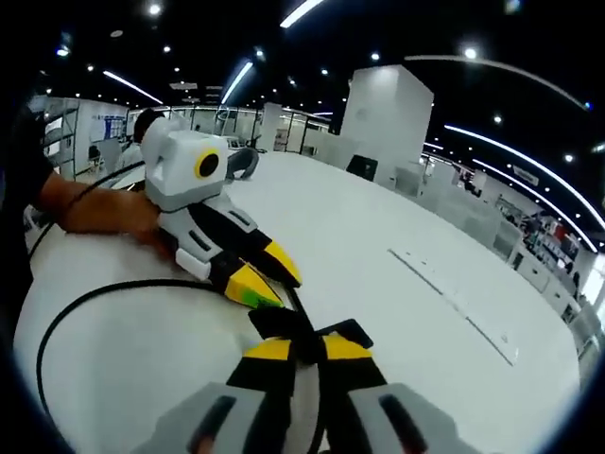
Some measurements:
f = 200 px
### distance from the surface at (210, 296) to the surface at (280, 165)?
31.4 inches or so.

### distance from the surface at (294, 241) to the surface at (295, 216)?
3.7 inches or so.

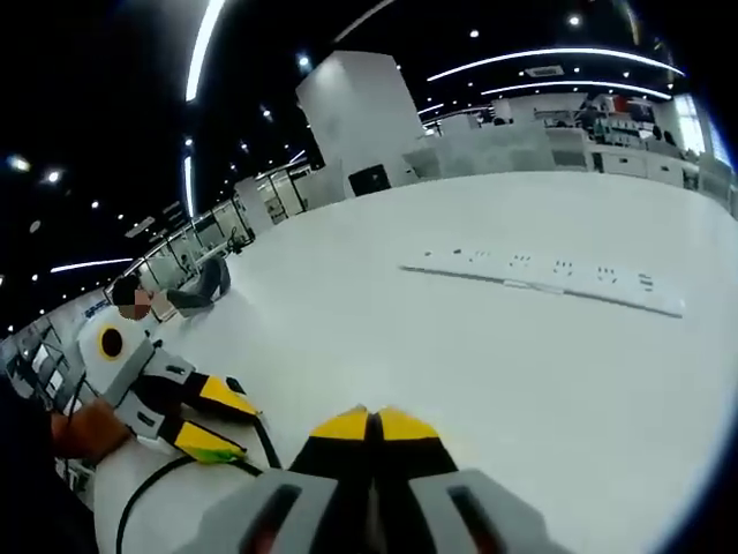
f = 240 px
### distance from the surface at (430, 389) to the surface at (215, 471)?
6.1 inches or so.

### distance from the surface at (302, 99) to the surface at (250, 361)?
138.3 inches or so.

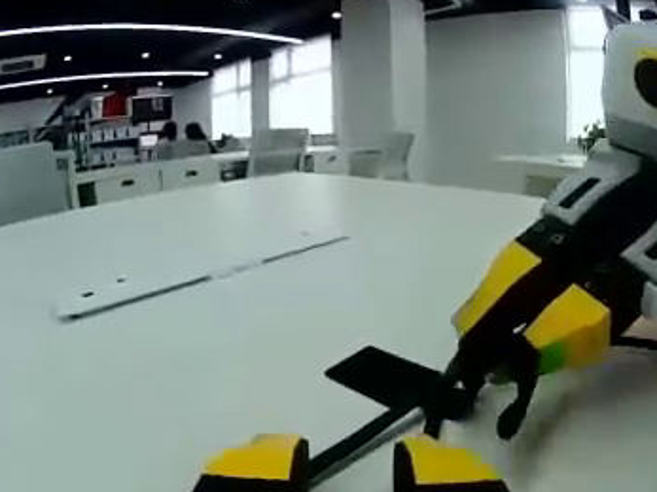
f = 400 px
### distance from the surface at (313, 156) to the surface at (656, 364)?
111.6 inches or so.

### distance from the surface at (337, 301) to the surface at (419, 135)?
173.2 inches or so.

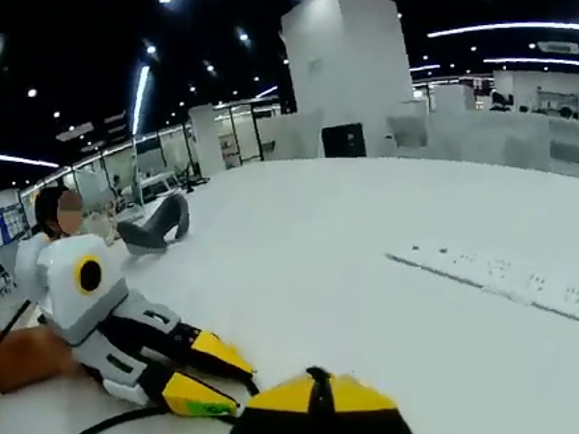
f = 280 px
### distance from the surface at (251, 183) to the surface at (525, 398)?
38.3 inches or so.

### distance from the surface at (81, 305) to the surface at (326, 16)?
121.1 inches or so.

